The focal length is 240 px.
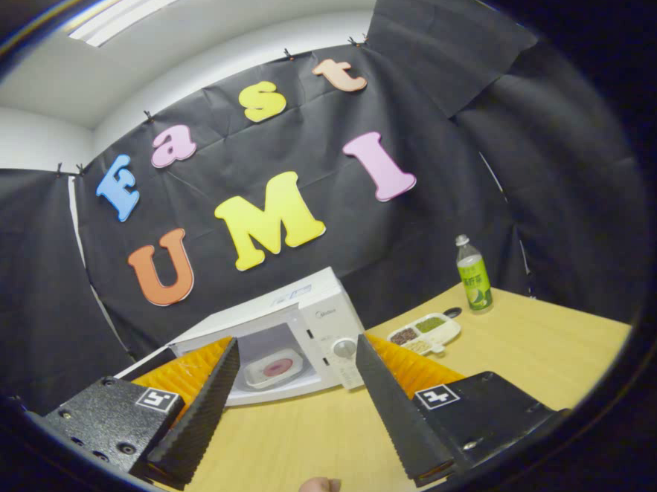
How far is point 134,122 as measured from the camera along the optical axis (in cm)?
72.0

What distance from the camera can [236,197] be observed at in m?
0.772

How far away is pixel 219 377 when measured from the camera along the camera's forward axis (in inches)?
3.62

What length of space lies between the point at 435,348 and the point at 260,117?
1011 millimetres

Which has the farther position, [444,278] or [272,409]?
[444,278]

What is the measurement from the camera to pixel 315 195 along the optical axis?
76.4 centimetres

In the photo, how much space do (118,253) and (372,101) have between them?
4.115 feet

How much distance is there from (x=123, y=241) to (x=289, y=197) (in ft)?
2.408

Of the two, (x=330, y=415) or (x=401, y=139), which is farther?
(x=401, y=139)

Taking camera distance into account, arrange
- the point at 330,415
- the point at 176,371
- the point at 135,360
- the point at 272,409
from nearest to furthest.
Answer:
the point at 176,371
the point at 330,415
the point at 272,409
the point at 135,360

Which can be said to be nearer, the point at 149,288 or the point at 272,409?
the point at 272,409

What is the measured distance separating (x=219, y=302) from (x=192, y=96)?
3.501 feet

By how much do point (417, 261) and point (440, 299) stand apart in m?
0.164

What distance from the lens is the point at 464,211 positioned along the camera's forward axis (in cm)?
72.7

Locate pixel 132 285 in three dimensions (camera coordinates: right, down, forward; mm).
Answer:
(-785, 191, 704)

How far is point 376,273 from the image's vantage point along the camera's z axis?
0.740m

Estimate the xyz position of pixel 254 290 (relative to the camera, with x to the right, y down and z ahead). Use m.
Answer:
(-0.251, 0.174, 0.771)

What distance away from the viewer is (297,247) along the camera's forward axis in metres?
0.765

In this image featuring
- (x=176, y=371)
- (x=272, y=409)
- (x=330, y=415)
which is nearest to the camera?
(x=176, y=371)

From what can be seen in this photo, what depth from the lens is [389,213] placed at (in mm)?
734

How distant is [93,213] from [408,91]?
59.49 inches

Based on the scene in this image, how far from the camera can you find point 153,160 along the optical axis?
29.44 inches

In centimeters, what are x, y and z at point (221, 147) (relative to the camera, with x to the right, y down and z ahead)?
(-39.9, -43.8, 77.4)
